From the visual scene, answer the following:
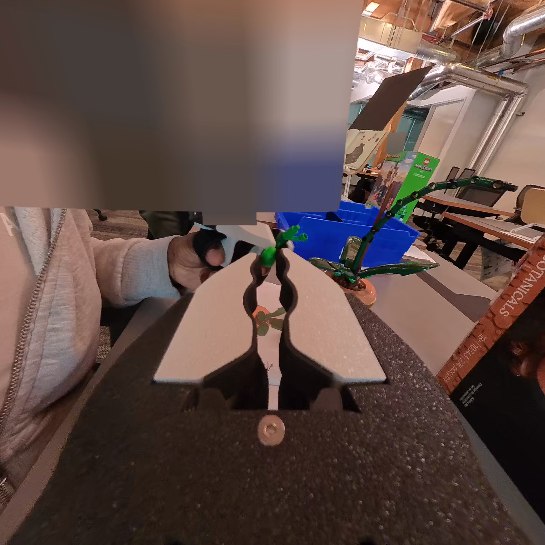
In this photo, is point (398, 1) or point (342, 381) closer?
point (342, 381)

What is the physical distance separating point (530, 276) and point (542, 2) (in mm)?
5287

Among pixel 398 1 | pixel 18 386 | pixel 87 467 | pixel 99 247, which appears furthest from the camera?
pixel 398 1

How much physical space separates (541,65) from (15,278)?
6607 millimetres

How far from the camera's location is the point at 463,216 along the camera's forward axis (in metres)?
1.91

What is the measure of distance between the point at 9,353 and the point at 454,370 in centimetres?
39.6

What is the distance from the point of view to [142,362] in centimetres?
6.7

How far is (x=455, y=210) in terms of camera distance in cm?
211.0

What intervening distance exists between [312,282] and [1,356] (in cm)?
19.0

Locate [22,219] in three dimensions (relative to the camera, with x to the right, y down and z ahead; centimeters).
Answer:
(-17.3, -3.7, 15.9)

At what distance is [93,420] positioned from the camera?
0.05 meters

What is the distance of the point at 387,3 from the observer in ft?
11.48

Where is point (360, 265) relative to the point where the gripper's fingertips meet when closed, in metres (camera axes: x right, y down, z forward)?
(0.120, 0.001, 0.163)

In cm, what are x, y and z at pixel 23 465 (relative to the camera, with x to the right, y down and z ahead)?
(-17.1, 13.2, 15.7)

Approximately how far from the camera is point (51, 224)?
167 mm

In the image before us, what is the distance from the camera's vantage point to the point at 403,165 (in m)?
0.82

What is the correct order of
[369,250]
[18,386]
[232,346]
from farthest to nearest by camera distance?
[369,250]
[18,386]
[232,346]

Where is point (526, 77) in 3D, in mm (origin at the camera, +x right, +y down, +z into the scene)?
(4316, -3300, 3878)

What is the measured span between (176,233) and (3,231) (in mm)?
794

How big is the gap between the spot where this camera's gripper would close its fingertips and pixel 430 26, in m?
6.11

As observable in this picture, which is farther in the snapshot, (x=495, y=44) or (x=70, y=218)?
(x=495, y=44)

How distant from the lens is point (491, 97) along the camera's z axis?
13.987ft

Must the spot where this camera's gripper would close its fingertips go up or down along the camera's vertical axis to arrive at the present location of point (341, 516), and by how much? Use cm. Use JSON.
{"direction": "down", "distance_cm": 5.2}

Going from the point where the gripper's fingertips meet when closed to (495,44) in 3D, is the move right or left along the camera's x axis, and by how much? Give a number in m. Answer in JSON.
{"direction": "right", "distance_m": 3.515}

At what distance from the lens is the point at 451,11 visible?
3.45m

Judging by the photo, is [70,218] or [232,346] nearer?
[232,346]

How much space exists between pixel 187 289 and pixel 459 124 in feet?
20.85
